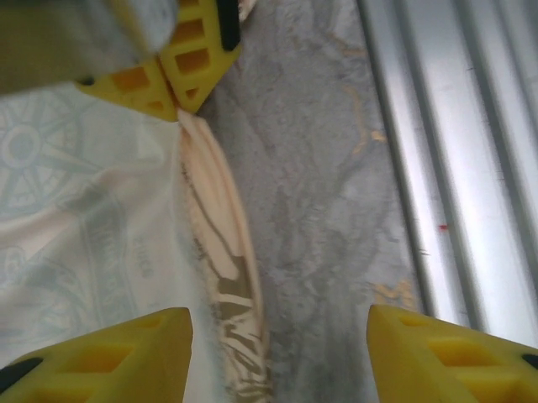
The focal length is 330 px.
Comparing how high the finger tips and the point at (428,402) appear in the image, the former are higher.
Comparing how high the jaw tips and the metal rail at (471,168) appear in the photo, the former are lower.
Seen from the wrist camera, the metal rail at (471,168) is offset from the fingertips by 3in right.
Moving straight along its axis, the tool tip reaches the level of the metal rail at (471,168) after 3in.
